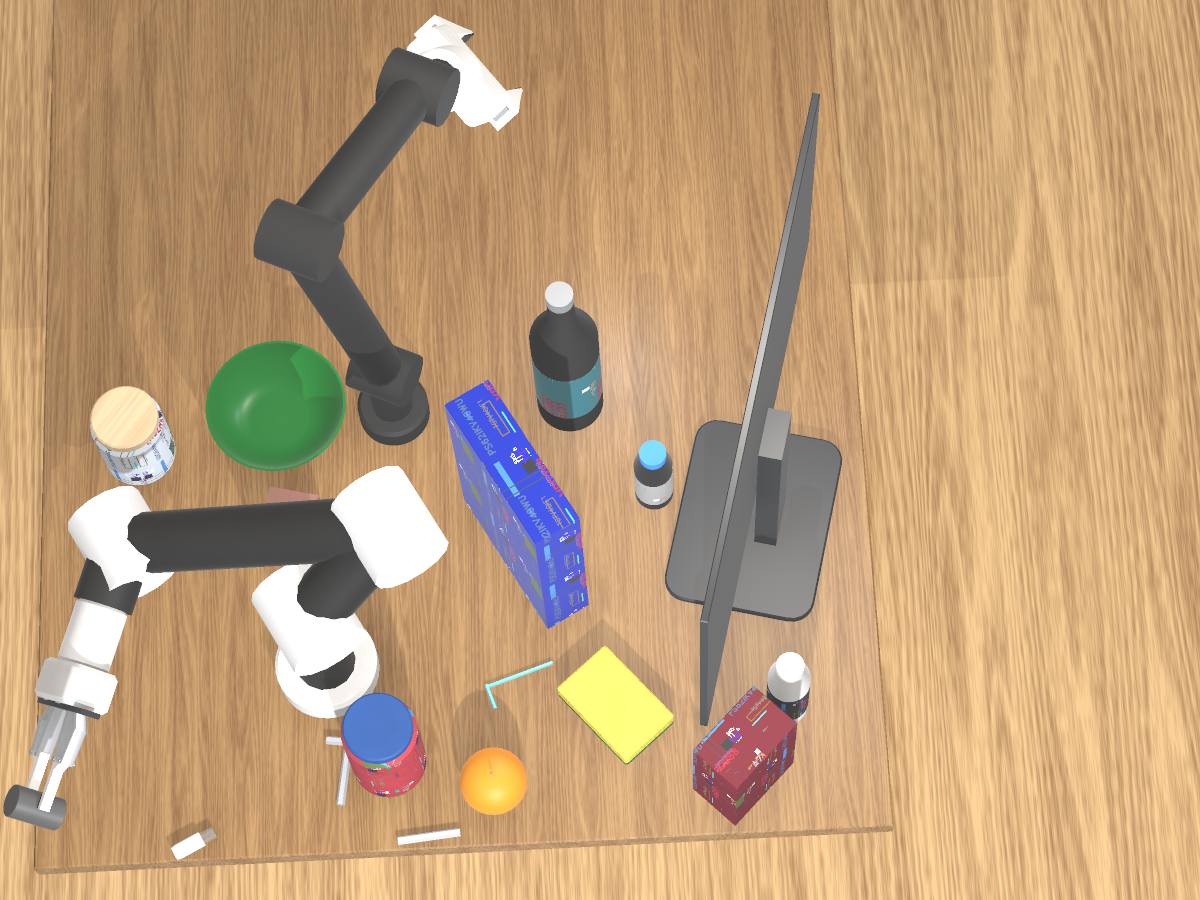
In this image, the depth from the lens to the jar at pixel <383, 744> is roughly 11 ft.
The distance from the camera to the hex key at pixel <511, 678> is 11 ft.
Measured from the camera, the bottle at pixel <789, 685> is 11 ft away.
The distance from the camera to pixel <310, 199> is 10 ft.
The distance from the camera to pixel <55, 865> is 11 ft.
